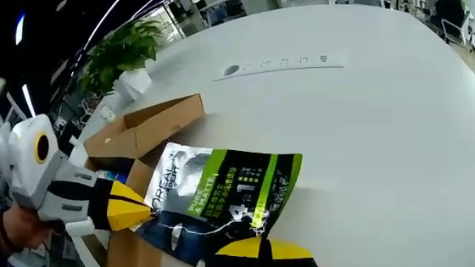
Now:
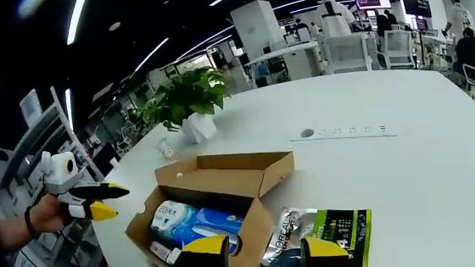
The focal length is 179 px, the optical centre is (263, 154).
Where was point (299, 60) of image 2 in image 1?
[257, 0]
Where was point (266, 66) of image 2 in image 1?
[224, 9]
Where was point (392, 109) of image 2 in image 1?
[340, 39]
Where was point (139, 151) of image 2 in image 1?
[93, 121]
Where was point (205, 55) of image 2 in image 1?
[162, 7]
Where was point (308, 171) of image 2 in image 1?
[221, 114]
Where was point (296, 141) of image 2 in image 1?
[218, 80]
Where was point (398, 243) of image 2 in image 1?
[322, 215]
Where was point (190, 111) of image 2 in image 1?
[119, 71]
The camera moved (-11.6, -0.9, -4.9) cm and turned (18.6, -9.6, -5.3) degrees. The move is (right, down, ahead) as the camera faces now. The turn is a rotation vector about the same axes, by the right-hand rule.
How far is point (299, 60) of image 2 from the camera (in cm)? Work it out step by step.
In image 1: (257, 0)
Lens distortion: too large to triangulate
Depth by eye ~ 265.2 cm
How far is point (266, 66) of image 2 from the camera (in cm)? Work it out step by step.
In image 1: (224, 9)
Lens distortion: too large to triangulate
Depth by eye ~ 402.6 cm
